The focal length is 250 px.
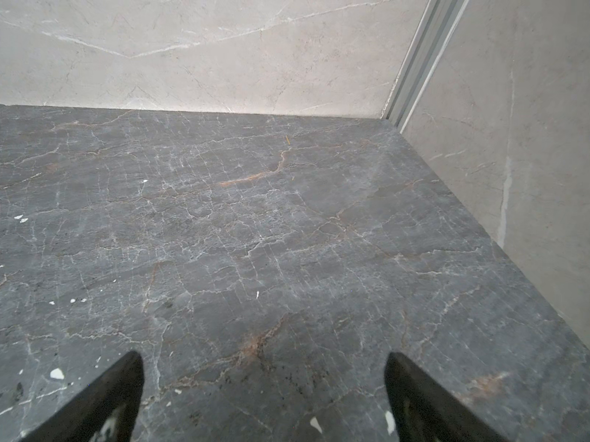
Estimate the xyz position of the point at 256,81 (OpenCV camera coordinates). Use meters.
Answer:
(-0.065, -0.212, 0.397)

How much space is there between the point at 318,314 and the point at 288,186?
0.14 metres

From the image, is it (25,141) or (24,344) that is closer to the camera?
(24,344)

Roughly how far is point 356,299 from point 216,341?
0.378 ft

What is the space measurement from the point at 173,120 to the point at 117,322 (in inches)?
11.06

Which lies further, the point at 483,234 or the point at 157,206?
the point at 483,234

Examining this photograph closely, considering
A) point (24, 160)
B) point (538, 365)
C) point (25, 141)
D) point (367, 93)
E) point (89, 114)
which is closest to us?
point (538, 365)

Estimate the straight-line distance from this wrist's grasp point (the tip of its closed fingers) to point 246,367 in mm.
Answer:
84

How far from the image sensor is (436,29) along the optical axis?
392 millimetres

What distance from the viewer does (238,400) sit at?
0.493 ft

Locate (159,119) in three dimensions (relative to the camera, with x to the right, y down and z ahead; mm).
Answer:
(-199, -139, 342)

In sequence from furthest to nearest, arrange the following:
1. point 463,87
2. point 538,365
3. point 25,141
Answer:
point 463,87
point 25,141
point 538,365

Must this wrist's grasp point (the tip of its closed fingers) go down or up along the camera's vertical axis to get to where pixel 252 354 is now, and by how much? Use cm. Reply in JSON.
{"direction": "down", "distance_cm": 3.6}

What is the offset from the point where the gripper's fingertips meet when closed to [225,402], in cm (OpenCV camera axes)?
(-3.1, 5.4, 5.5)

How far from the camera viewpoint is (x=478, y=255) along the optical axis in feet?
0.90

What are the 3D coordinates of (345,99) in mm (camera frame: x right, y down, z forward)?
(86, -203, 455)

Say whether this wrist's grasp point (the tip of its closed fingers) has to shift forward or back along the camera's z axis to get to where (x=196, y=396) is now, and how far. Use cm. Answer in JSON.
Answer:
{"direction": "forward", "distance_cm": 5.3}

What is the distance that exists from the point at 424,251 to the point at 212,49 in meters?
0.38

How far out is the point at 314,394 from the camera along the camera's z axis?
162mm

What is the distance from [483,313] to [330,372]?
0.15 metres

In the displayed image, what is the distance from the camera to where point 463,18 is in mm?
377

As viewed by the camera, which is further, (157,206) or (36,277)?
(157,206)

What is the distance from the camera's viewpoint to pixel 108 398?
61 mm

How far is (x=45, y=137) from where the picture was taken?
0.28 meters

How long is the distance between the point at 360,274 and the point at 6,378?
0.26 m

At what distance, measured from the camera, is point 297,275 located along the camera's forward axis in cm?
21.7

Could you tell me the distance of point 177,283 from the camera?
0.19 meters
